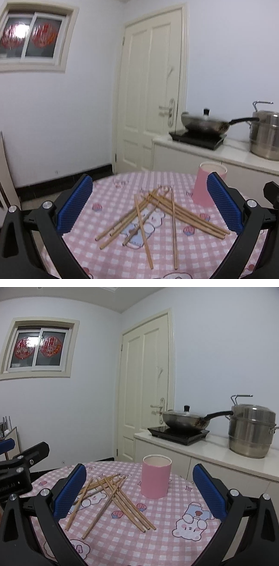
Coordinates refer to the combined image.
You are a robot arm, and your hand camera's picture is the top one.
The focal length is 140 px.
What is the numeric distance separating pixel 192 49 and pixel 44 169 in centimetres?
188.0

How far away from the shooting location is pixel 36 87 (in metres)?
1.080

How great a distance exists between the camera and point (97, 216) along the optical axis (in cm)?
29.8

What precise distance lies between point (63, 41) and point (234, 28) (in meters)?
1.670

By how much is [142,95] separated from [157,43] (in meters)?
0.578

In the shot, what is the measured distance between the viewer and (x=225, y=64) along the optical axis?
2.739ft

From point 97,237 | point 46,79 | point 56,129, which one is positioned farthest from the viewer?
point 56,129

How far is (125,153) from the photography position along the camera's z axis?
175.9 cm

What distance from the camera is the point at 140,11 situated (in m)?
1.273

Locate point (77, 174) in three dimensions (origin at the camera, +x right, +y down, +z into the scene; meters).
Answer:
(-0.763, 0.431, 1.612)

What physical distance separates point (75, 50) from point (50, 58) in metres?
0.290

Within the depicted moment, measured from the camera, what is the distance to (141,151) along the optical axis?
5.144 feet

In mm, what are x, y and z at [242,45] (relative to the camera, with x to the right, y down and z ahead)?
(759, -706, 698)

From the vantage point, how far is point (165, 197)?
0.383 metres

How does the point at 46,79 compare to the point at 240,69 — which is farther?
the point at 46,79

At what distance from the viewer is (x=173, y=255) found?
197 mm

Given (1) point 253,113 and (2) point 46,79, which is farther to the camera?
(2) point 46,79

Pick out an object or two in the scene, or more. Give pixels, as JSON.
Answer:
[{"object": "pink cylindrical holder", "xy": [205, 188]}, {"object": "pink checked cloth", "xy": [116, 257]}]
